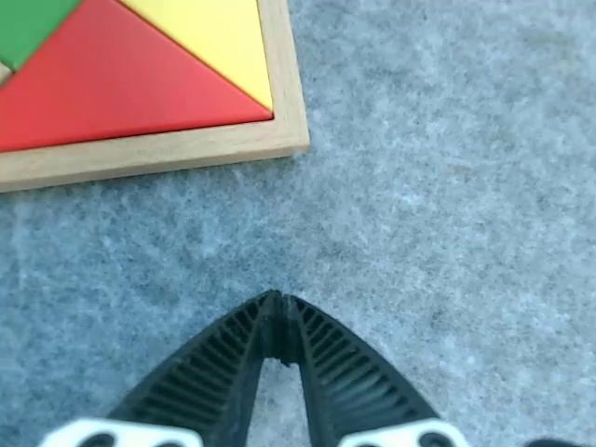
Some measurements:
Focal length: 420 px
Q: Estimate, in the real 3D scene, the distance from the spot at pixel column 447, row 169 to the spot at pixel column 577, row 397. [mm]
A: 85
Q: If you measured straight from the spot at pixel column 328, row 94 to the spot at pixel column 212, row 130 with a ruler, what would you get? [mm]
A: 42
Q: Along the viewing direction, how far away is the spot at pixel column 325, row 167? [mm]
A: 139
